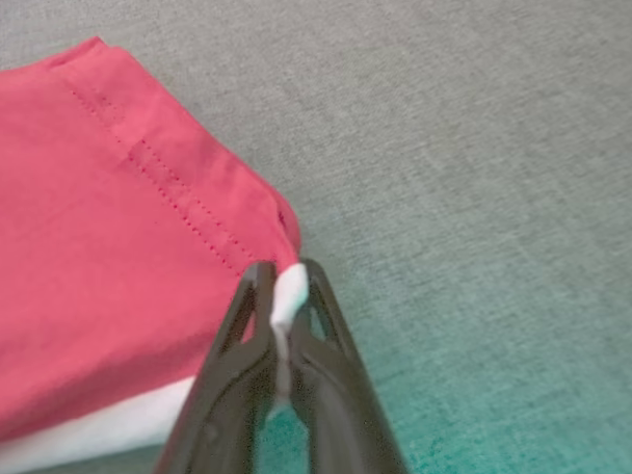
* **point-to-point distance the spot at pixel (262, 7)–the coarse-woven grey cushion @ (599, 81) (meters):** 0.115
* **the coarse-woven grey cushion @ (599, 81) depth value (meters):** 0.150
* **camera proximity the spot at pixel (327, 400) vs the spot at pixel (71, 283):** spot at pixel (327, 400)
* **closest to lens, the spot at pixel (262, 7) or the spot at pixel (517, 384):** spot at pixel (517, 384)
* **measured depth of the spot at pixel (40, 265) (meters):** 0.114
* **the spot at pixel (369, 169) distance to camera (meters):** 0.135
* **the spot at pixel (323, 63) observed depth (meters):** 0.164
